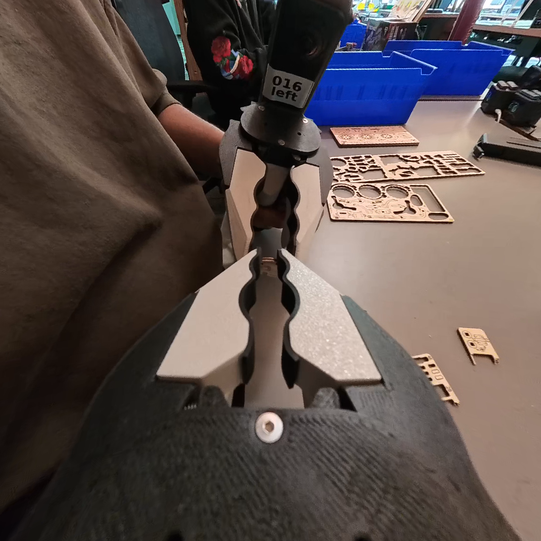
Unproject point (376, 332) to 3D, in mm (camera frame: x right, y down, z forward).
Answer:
(36, 21, 78)

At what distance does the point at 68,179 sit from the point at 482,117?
85.8 cm

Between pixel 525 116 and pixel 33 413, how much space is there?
3.005ft

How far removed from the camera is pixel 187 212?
0.233m

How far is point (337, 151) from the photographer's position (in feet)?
1.471

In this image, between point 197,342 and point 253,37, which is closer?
point 197,342

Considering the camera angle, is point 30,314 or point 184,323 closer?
point 184,323

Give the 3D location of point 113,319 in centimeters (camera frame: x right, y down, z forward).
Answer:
(-10.6, 3.3, 15.4)

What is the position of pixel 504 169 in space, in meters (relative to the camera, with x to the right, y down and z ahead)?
(0.417, -0.180, 0.404)

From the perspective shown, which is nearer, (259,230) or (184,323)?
(184,323)

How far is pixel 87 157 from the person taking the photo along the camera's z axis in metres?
0.155

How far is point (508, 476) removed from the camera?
0.475 ft

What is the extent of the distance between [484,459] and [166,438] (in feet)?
0.698

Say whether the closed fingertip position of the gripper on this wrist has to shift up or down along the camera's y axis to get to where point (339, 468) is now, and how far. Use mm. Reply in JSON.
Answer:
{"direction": "down", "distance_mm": 53}

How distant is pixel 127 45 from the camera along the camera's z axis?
0.242 m

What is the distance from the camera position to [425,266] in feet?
0.850

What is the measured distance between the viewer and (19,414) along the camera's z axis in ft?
0.363

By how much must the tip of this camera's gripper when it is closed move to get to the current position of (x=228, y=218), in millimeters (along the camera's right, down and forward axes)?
(-31, -24, 14)

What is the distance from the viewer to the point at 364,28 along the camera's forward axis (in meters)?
1.139

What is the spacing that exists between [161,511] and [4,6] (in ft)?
0.806

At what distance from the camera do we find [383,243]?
0.284 meters

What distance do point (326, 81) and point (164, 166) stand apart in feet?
1.434

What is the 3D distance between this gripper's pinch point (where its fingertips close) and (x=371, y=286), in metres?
0.142

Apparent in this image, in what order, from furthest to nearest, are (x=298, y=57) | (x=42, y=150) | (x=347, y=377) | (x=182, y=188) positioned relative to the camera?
(x=182, y=188) → (x=298, y=57) → (x=42, y=150) → (x=347, y=377)

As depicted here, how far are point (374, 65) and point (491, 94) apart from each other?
0.306 metres

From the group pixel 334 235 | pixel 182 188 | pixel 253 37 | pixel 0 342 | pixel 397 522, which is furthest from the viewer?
pixel 253 37

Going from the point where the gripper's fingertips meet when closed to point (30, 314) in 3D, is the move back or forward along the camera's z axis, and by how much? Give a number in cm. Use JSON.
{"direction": "back", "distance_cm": 4.4}
